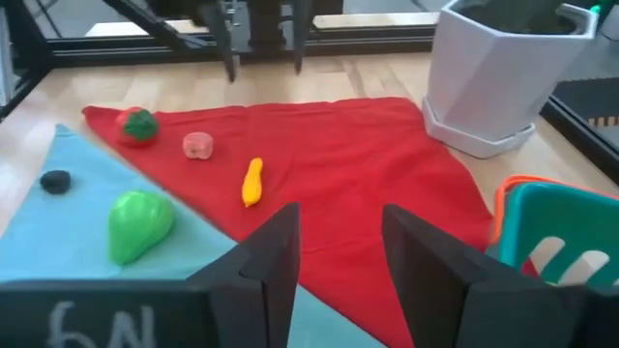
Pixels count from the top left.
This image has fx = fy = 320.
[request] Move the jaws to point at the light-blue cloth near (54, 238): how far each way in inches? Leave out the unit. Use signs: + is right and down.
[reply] (-9.4, 3.8)
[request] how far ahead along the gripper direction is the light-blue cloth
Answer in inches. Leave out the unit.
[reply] 5.7
